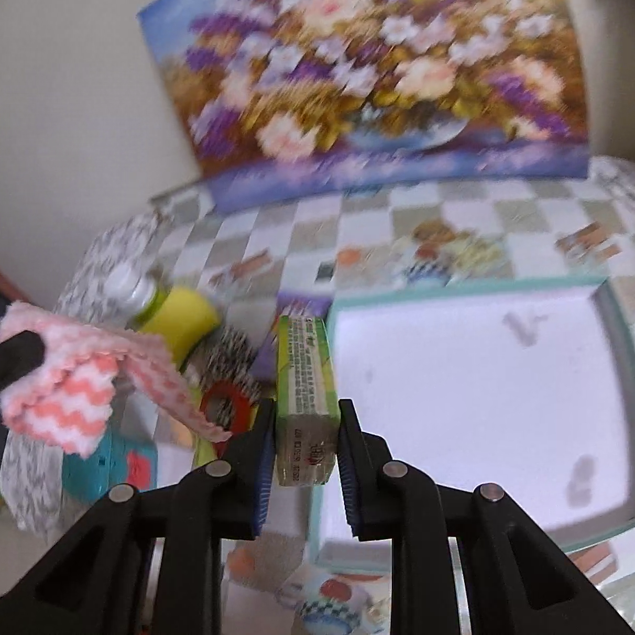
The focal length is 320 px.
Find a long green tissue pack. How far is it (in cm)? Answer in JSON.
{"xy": [309, 411], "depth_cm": 10.3}
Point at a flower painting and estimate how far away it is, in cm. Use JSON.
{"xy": [311, 73], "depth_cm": 32.0}
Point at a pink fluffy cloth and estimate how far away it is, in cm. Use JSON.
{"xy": [58, 404], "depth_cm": 11.9}
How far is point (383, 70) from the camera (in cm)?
29.7
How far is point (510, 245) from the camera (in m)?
0.29
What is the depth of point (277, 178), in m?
0.44
